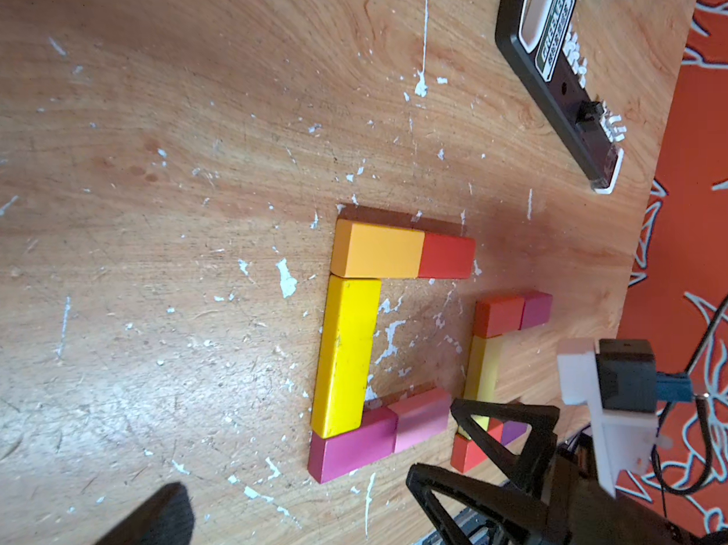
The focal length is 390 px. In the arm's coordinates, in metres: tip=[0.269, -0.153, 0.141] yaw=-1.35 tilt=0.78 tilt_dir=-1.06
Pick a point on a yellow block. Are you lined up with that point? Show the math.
Yellow block: at (351, 296)
Where the gripper would land if lowered straight down: (197, 343)
Error right in the image ≈ 0.082 m
Error up in the image ≈ 0.007 m
Image right, in the arm's axes = (cos(yaw), sin(yaw)) = (cos(-1.35), sin(-1.35)) = (0.219, -0.976)
Image up, in the arm's axes = (-sin(yaw), cos(yaw)) = (0.976, 0.219)
Move = error right × image right + error up × image up = 0.082 × (0.219, -0.976) + 0.007 × (0.976, 0.219) = (0.025, -0.078) m
New position = tip + move = (0.269, -0.153) + (0.025, -0.078) = (0.294, -0.231) m
Length of the move = √(0.025² + (-0.078)²) = 0.082 m
Lined up (within 0.02 m)? 0.082 ≥ 0.02, so no
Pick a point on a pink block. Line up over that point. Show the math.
Pink block: at (344, 453)
Where the gripper would land if lowered straight down: (197, 343)
Error right in the image ≈ 0.074 m
Error up in the image ≈ -0.088 m
Image right, in the arm's axes = (cos(yaw), sin(yaw)) = (cos(-1.35), sin(-1.35)) = (0.219, -0.976)
Image up, in the arm's axes = (-sin(yaw), cos(yaw)) = (0.976, 0.219)
Move = error right × image right + error up × image up = 0.074 × (0.219, -0.976) + (-0.088) × (0.976, 0.219) = (-0.070, -0.091) m
New position = tip + move = (0.269, -0.153) + (-0.070, -0.091) = (0.199, -0.244) m
Length of the move = √((-0.070)² + (-0.091)²) = 0.115 m
Already lined up (within 0.02 m)? 0.115 ≥ 0.02, so no
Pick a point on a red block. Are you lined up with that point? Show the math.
Red block: at (448, 252)
Where the gripper would land if lowered straight down: (197, 343)
Error right in the image ≈ 0.165 m
Error up in the image ≈ 0.020 m
Image right, in the arm's axes = (cos(yaw), sin(yaw)) = (cos(-1.35), sin(-1.35)) = (0.219, -0.976)
Image up, in the arm's axes = (-sin(yaw), cos(yaw)) = (0.976, 0.219)
Move = error right × image right + error up × image up = 0.165 × (0.219, -0.976) + 0.020 × (0.976, 0.219) = (0.056, -0.157) m
New position = tip + move = (0.269, -0.153) + (0.056, -0.157) = (0.325, -0.310) m
Length of the move = √(0.056² + (-0.157)²) = 0.167 m
Lined up (within 0.02 m)? 0.167 ≥ 0.02, so no
